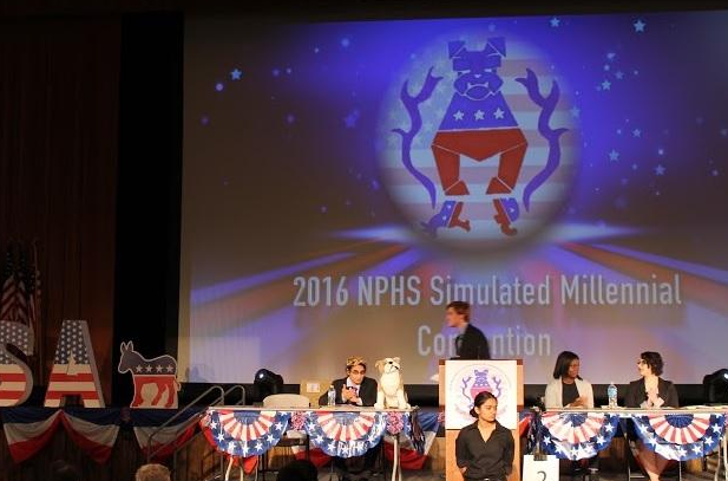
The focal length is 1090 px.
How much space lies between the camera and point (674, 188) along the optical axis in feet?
37.2

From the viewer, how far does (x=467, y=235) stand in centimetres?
1145

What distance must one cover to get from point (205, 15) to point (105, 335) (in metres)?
3.76

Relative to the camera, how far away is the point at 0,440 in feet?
34.4

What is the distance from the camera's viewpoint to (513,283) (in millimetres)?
11346

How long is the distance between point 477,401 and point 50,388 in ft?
17.4

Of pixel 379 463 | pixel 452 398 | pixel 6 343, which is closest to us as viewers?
pixel 452 398

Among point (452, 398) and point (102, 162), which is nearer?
point (452, 398)

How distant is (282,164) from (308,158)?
296 mm

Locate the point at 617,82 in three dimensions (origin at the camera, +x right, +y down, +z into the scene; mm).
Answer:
(2656, -1655, 11534)

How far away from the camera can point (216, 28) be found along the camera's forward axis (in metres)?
12.3

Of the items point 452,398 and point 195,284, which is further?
point 195,284

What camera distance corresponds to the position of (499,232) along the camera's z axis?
11.4 m

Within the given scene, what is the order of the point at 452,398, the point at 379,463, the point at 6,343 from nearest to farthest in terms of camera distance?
the point at 452,398
the point at 379,463
the point at 6,343

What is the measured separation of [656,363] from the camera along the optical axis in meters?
8.71

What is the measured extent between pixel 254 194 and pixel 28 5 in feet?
11.0

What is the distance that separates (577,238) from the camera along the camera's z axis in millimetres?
11366

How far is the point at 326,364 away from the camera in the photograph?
11496 millimetres

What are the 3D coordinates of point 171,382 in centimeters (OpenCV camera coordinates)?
(-184, 135, 1036)

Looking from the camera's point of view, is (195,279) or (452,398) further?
(195,279)

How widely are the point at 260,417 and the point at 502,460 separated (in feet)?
6.53

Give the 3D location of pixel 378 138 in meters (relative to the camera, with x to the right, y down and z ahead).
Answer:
(0.15, -1.09, 11.73)

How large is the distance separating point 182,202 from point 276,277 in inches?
54.8
